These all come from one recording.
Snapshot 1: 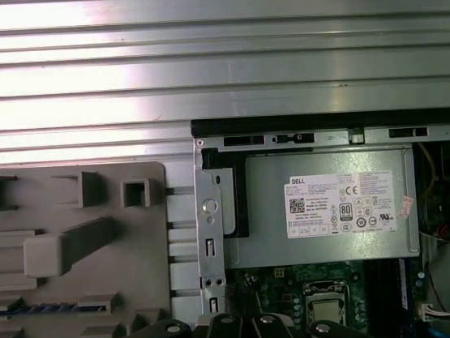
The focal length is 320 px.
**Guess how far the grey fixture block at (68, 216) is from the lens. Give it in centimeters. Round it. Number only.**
36

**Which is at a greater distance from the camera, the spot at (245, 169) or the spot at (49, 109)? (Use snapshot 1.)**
spot at (49, 109)

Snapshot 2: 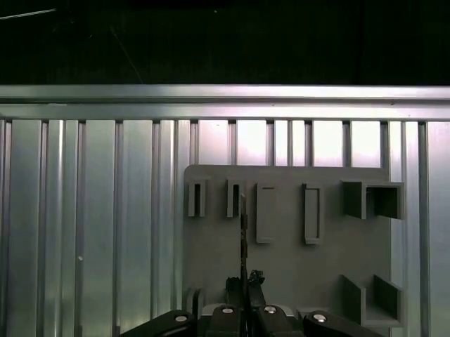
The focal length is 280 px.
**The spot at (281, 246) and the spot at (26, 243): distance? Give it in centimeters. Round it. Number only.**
26

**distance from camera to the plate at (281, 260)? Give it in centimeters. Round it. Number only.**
28

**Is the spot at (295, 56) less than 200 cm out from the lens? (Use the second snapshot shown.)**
Yes

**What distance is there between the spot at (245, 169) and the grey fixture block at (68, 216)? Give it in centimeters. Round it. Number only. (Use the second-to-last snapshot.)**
25

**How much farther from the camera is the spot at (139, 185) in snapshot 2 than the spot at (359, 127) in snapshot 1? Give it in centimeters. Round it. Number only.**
7

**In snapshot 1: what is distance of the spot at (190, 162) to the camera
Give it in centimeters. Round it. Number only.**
38

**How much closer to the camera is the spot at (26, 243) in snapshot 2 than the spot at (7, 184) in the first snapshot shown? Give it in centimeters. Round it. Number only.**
8

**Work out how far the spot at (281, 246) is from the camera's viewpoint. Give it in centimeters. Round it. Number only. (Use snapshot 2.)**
28

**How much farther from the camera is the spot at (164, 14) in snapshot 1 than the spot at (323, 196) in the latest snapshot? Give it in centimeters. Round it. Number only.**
11

